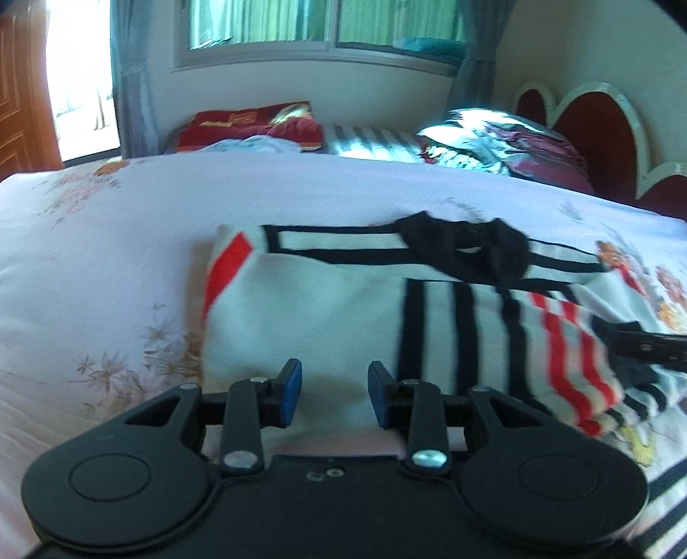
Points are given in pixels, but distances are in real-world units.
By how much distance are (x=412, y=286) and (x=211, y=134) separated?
46.69 inches

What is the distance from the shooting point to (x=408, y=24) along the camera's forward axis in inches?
57.44

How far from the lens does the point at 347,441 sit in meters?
0.150

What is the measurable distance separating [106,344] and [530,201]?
53.1 cm

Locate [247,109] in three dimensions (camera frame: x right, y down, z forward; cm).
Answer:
(-44.4, -92.4, 139.7)

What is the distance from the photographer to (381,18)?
1397 mm

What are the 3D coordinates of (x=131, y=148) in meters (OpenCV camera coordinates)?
(-1.065, -0.745, 1.298)

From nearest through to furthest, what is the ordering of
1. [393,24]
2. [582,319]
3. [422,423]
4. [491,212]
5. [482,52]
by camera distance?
[422,423] < [582,319] < [491,212] < [482,52] < [393,24]

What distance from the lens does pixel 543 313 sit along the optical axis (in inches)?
8.11

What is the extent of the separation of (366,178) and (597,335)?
312mm

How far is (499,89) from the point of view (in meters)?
1.430

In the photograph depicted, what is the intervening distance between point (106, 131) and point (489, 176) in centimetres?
345.9

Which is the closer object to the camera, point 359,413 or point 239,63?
point 359,413

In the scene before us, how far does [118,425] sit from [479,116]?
4.421 feet

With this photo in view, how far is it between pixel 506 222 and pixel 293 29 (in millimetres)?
1767

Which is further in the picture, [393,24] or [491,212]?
[393,24]

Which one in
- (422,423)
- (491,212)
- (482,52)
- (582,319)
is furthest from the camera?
(482,52)

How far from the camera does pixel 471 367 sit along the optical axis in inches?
6.83

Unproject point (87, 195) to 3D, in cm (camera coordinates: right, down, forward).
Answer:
(-32.5, -12.6, 31.3)

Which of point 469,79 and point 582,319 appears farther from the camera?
point 469,79

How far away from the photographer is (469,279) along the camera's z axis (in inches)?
9.82

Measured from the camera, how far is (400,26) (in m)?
1.459

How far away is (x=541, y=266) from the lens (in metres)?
0.276
